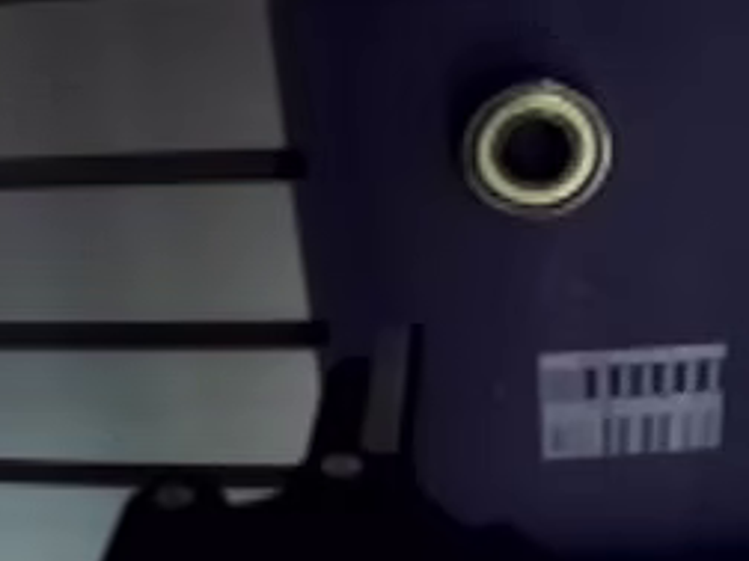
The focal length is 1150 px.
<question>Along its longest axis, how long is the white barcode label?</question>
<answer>5.1 cm.</answer>
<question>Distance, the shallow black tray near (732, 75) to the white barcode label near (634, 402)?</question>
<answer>9.5 cm.</answer>
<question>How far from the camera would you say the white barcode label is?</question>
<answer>30.6 cm.</answer>
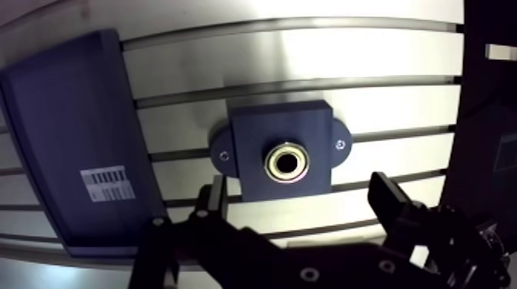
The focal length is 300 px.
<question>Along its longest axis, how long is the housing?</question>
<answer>11.8 cm.</answer>
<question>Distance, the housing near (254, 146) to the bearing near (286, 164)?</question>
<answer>2.9 cm.</answer>
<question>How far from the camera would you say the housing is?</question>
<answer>22.0 cm.</answer>
